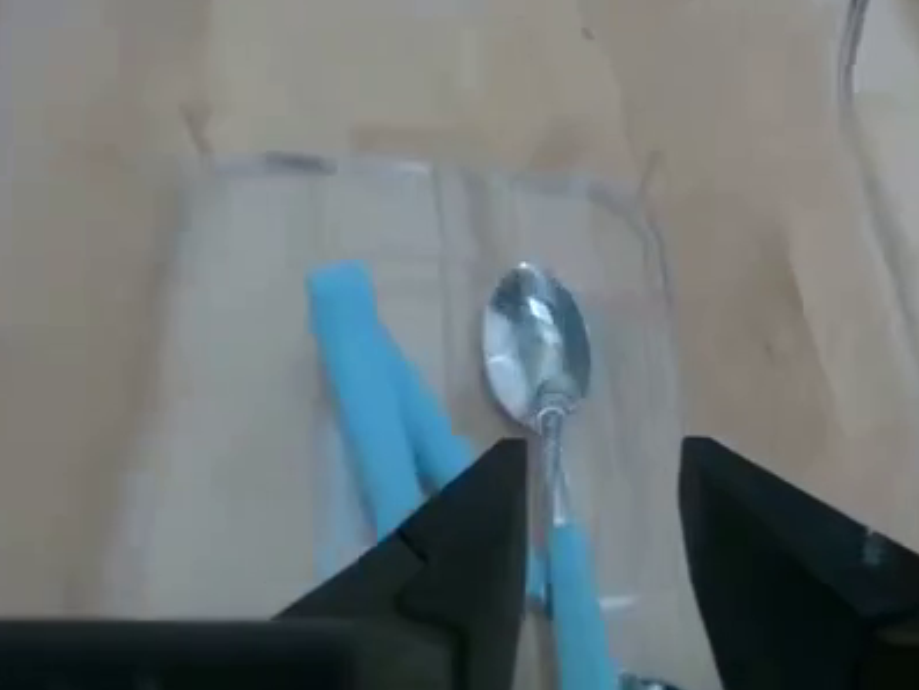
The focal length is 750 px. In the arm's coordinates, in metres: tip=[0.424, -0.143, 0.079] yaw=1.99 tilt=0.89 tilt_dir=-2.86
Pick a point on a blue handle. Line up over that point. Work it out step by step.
Blue handle: at (596, 670)
Where the gripper would land: (522, 582)
Offset right in the image ≈ 0.013 m
Offset up in the image ≈ -0.021 m
Image right, in the arm's axes = (cos(yaw), sin(yaw)) = (cos(1.99), sin(1.99)) = (-0.407, 0.913)
Image up, in the arm's axes = (-sin(yaw), cos(yaw)) = (-0.913, -0.407)
Move = offset right · image right + offset up · image up = 0.013 · (-0.407, 0.913) + (-0.021) · (-0.913, -0.407) = (0.014, 0.020) m
Goal = tip + move = (0.424, -0.143) + (0.014, 0.020) = (0.438, -0.123) m
Length of the move = √(0.014² + 0.020²) = 0.024 m
Lined up before moving (within 0.02 m)? 0.024 ≥ 0.02, so no
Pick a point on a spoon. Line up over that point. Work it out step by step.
Spoon: at (538, 353)
Where the gripper would land: (522, 582)
Offset right in the image ≈ 0.002 m
Offset up in the image ≈ 0.059 m
Image right, in the arm's axes = (cos(yaw), sin(yaw)) = (cos(1.99), sin(1.99)) = (-0.407, 0.913)
Image up, in the arm's axes = (-sin(yaw), cos(yaw)) = (-0.913, -0.407)
Move = offset right · image right + offset up · image up = 0.002 · (-0.407, 0.913) + 0.059 · (-0.913, -0.407) = (-0.055, -0.022) m
Goal = tip + move = (0.424, -0.143) + (-0.055, -0.022) = (0.369, -0.165) m
Length of the move = √((-0.055)² + (-0.022)²) = 0.059 m
Lined up before moving (within 0.02 m)? 0.059 ≥ 0.02, so no
